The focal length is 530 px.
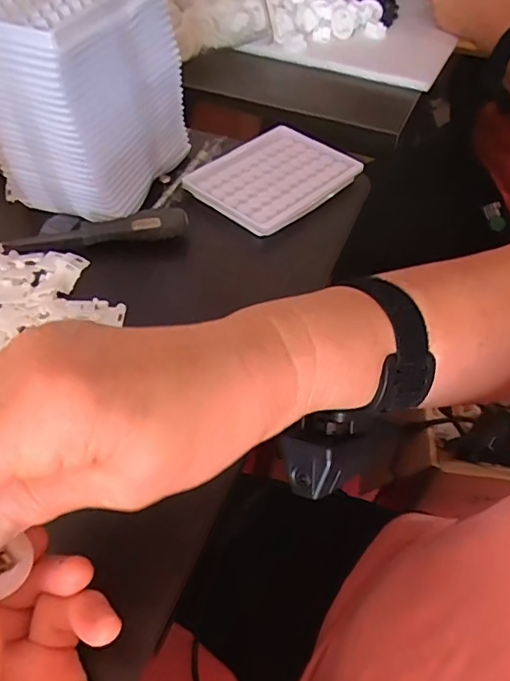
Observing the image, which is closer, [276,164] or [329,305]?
[329,305]

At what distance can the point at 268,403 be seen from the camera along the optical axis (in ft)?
0.629

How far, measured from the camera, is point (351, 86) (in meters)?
0.615

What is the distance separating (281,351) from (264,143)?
332 millimetres

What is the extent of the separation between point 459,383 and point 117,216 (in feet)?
0.897

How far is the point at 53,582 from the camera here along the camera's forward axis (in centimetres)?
20.5

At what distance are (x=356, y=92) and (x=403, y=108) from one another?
0.059 meters

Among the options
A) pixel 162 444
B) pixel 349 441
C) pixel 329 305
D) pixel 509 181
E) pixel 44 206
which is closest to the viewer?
pixel 162 444

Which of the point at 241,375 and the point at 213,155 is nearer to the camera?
the point at 241,375

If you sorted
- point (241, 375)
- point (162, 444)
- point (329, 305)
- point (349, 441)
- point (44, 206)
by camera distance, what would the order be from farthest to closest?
point (44, 206) > point (349, 441) > point (329, 305) > point (241, 375) > point (162, 444)

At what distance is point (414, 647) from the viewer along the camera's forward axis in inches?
9.61

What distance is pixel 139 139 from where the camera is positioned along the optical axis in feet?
1.315

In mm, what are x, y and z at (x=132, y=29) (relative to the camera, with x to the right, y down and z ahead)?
(-84, -212, 360)

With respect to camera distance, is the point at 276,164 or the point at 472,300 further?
the point at 276,164

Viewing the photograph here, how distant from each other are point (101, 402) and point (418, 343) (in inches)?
5.99

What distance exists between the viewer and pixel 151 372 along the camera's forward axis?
17.0 cm

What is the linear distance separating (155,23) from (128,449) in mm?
348

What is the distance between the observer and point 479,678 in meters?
0.194

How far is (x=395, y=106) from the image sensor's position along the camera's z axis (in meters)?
0.616

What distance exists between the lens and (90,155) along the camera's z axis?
0.361 meters

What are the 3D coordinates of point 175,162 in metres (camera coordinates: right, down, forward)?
(-0.070, -0.157, 0.465)

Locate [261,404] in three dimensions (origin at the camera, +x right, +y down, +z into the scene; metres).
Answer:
(0.002, 0.023, 0.190)
